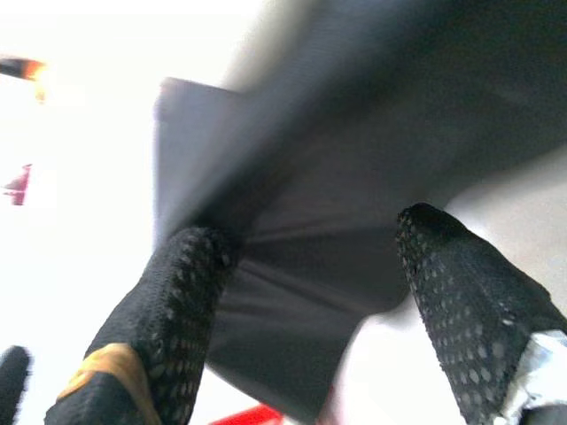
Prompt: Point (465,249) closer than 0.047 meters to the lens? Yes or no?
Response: no

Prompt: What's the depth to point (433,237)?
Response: Approximately 0.077 meters.

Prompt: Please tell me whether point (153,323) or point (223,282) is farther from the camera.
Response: Point (223,282), by depth.

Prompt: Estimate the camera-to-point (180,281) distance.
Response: I'd say 0.066 meters.

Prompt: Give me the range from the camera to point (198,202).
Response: Maybe 0.089 meters.

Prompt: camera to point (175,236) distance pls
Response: That's 0.080 meters.

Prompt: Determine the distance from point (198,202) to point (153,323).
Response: My estimate is 0.037 meters.

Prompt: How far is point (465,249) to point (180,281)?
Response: 0.055 meters

